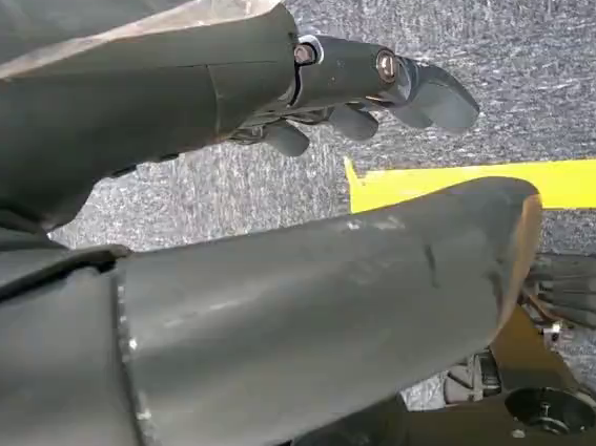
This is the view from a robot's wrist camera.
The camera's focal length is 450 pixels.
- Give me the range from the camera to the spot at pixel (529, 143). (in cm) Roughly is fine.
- About 62 cm.
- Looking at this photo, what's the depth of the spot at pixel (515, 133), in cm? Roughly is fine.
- About 63 cm.
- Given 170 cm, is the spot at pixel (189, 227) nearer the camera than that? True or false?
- True.
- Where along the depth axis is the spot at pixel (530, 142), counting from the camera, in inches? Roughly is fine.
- About 24 in.
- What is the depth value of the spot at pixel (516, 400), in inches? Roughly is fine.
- About 11 in.
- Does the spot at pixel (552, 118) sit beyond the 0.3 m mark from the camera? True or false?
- True.
